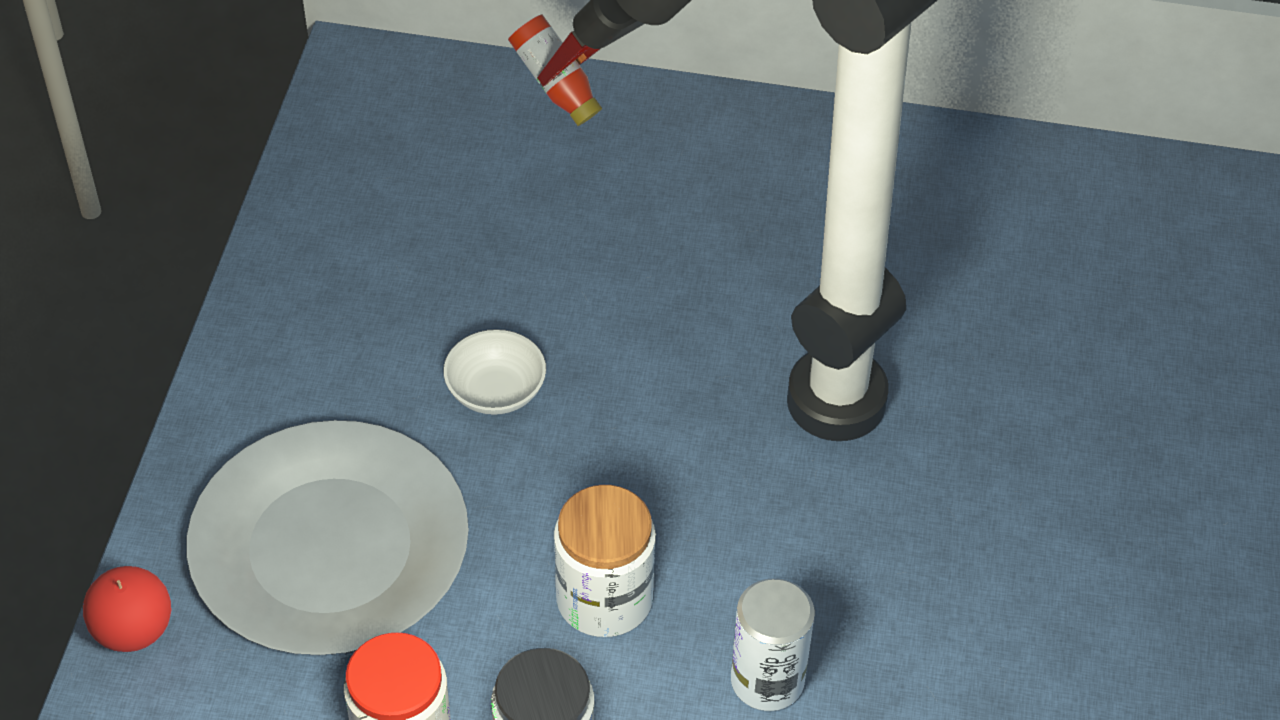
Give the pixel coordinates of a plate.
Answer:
(327,537)

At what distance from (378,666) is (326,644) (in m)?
0.12

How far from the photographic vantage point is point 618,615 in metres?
1.97

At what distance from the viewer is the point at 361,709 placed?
6.071 feet

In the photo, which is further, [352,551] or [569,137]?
[569,137]

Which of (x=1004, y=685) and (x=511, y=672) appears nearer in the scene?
(x=511, y=672)

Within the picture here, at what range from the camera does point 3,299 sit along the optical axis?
3045mm

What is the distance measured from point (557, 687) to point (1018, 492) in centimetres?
53.0

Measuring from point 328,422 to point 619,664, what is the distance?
1.237 feet

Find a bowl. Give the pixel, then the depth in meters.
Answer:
(494, 371), 2.179 meters

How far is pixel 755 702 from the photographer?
1.94 metres

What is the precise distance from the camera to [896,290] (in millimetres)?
2040

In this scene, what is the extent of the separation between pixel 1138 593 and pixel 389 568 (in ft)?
2.27

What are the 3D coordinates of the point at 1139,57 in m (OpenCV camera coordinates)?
(0.525, -0.318, 2.314)

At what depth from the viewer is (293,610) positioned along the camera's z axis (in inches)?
78.89

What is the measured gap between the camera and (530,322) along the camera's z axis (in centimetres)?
222.3

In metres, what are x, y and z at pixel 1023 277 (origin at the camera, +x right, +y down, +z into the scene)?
(0.395, -0.085, 2.270)

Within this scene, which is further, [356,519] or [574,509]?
[356,519]

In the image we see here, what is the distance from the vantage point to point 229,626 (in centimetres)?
197.2
